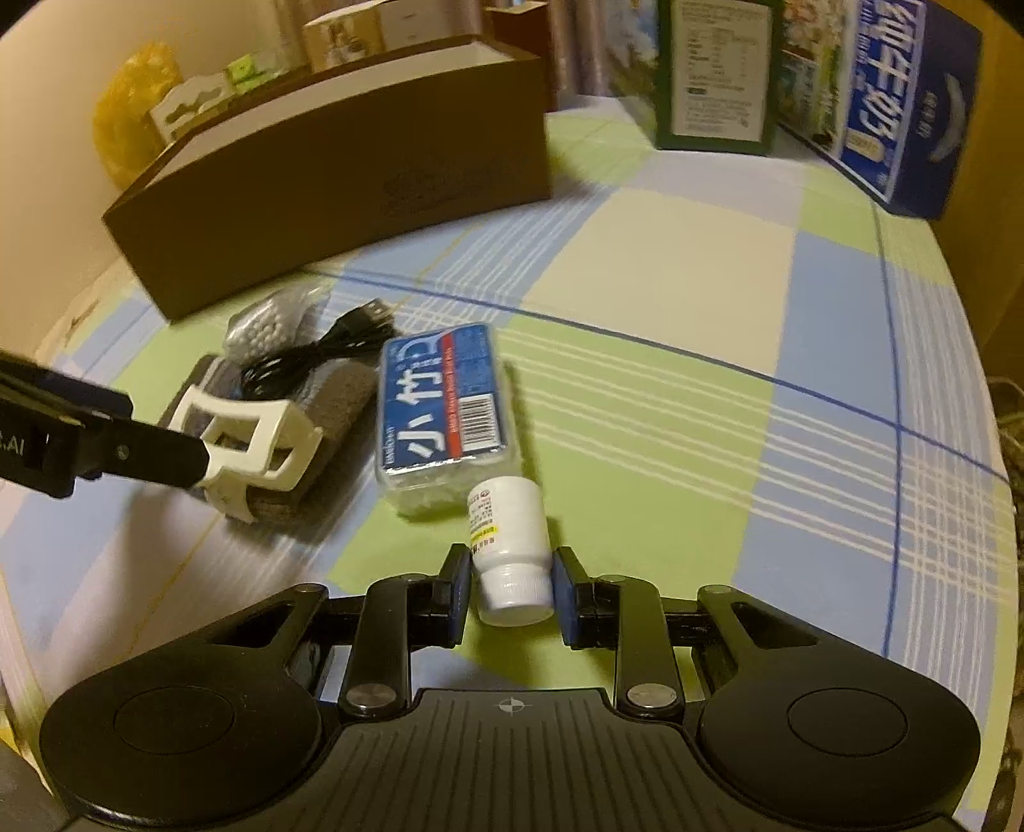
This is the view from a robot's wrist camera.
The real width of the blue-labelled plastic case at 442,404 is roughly 5.3 centimetres.
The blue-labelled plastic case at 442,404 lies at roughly 18.8 centimetres from the camera.
